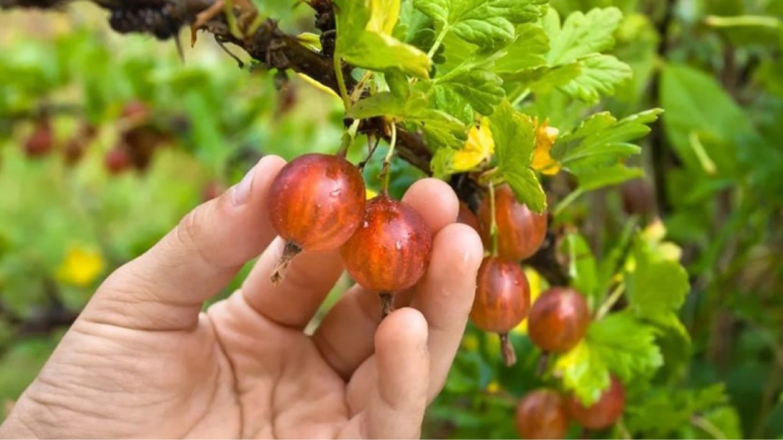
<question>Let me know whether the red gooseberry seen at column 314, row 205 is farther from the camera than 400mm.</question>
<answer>no</answer>
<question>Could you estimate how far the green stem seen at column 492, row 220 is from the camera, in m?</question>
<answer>0.340m</answer>
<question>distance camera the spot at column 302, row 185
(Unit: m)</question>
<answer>0.295m</answer>
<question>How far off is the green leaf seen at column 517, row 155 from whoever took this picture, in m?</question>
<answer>0.322m</answer>
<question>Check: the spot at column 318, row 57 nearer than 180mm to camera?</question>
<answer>no</answer>
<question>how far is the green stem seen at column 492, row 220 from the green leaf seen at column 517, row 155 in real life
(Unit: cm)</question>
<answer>2.5cm</answer>
